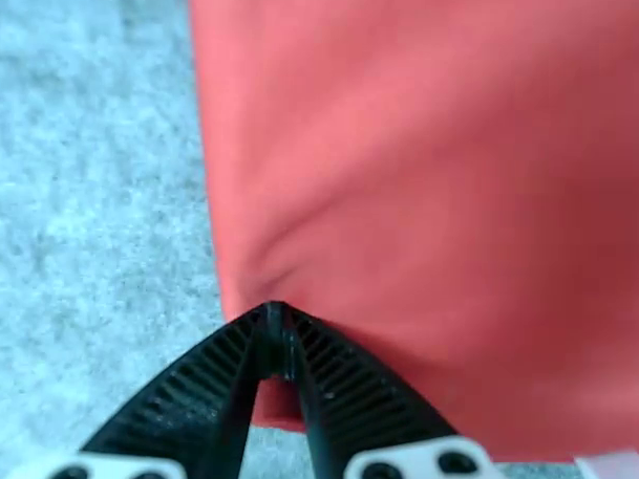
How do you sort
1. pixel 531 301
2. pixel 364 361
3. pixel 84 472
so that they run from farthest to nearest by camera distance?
pixel 531 301, pixel 364 361, pixel 84 472

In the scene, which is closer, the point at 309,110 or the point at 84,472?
the point at 84,472

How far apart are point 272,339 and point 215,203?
0.037 meters

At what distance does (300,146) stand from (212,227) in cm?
3.1

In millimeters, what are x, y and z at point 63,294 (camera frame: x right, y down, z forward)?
(-71, 15, 130)

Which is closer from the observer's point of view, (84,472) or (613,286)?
(84,472)

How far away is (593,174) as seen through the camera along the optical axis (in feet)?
0.384

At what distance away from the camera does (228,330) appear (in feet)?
0.369

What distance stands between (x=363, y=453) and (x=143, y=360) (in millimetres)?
84

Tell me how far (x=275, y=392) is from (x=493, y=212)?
2.95 inches

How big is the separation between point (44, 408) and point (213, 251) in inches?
3.08

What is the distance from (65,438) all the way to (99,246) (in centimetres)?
7.2

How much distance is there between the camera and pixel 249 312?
0.119 m

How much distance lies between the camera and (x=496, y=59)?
0.357 ft

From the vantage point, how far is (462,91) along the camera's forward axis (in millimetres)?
111

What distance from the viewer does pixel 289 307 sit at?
12.6cm

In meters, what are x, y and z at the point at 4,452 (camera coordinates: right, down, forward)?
(-0.104, 0.071, 0.154)

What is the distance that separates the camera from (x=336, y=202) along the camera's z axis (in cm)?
12.1

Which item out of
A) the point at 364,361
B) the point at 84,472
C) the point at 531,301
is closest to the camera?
the point at 84,472

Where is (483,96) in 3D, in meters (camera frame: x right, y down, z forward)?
(0.038, -0.033, 0.112)

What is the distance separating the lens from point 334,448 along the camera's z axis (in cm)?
8.2

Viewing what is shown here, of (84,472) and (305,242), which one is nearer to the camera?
(84,472)

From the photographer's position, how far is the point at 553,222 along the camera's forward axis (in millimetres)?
121
